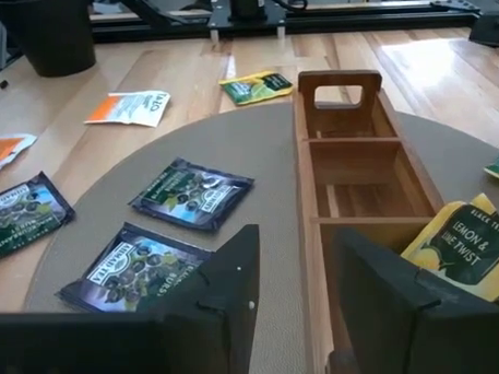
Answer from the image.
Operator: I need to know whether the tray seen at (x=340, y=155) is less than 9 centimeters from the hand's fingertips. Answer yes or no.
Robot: No.
